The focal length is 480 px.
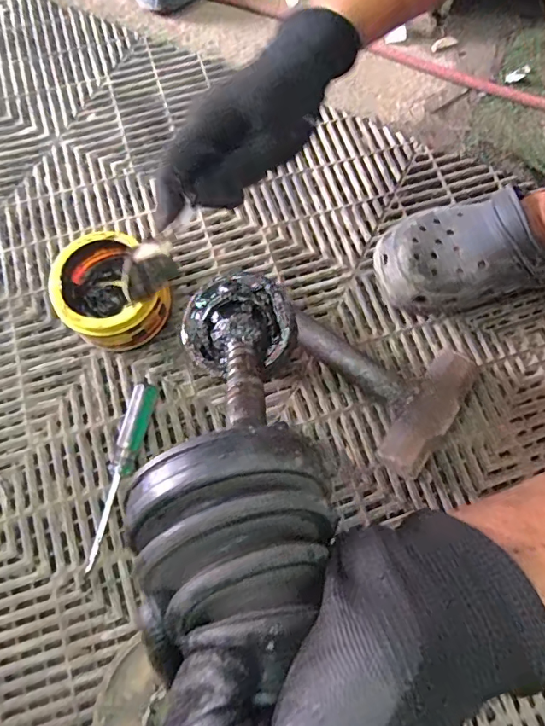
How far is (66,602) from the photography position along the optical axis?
0.435 meters

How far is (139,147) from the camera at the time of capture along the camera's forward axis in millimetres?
573

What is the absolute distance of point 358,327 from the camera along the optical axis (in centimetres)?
50.9

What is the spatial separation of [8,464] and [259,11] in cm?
65.1

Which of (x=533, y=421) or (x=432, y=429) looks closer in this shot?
(x=432, y=429)

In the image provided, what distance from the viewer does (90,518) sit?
0.457 m

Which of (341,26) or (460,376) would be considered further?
(460,376)

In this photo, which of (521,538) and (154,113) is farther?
(154,113)

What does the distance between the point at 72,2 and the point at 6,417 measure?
22.74 inches

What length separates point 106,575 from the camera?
44.4cm

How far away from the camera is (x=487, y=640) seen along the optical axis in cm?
14.9

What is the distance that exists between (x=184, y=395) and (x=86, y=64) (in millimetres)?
458

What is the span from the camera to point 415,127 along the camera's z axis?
1.950ft

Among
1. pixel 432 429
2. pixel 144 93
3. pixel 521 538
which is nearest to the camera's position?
pixel 521 538

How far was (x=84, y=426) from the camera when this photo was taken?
47.8cm

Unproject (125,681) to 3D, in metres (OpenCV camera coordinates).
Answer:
(-0.121, 0.262, 0.413)

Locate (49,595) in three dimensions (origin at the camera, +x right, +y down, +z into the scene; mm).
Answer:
(-195, 203, 436)

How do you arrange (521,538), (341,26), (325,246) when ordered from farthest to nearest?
1. (325,246)
2. (341,26)
3. (521,538)

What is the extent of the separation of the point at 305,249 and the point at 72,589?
0.402 meters

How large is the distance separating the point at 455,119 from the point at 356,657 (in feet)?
2.070

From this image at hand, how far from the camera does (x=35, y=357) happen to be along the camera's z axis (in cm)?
49.8

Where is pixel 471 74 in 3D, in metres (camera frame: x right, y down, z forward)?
(0.262, -0.381, 0.615)

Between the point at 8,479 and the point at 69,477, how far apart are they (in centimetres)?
5.5
